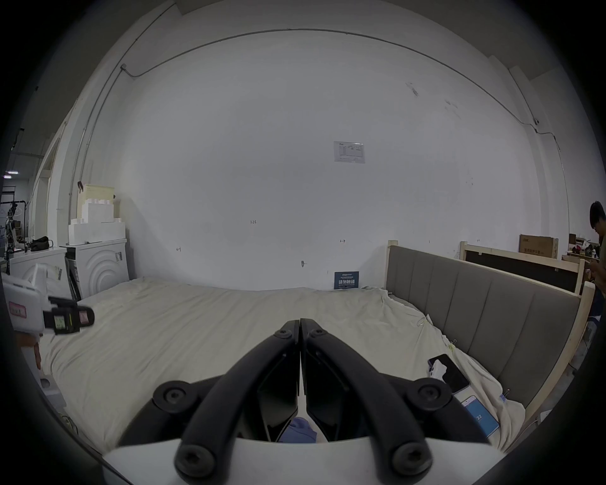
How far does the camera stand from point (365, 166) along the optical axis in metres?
1.160

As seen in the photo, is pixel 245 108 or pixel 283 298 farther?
pixel 245 108

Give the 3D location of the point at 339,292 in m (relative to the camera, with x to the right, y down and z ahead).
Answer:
(0.231, 0.314, 1.097)

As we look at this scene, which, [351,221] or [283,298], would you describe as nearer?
[283,298]

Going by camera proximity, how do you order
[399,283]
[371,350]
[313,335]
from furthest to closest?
[399,283]
[371,350]
[313,335]

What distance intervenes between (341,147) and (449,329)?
4.070 feet

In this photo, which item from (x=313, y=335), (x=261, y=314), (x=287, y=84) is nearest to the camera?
(x=313, y=335)

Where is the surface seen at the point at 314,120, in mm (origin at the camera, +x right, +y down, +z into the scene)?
(85, -908, 1126)

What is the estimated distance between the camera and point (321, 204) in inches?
46.63

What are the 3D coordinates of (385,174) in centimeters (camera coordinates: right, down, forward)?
(60.3, -50.1, 116.3)

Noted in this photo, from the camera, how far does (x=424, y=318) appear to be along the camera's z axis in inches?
24.17

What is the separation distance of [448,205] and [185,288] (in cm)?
216.4

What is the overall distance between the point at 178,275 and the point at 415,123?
234.8 cm

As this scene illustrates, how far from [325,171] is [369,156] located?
1.147 ft

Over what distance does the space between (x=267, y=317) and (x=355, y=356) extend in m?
0.806

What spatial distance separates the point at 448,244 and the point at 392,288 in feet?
2.533

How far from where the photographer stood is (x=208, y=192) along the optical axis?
116.9cm

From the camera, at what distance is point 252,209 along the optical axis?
1183mm

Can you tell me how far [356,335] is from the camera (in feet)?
2.032

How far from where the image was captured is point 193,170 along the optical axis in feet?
3.775

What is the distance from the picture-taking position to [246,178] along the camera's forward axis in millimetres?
1165

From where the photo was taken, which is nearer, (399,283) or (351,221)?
(399,283)

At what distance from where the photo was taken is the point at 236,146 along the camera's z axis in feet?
3.746
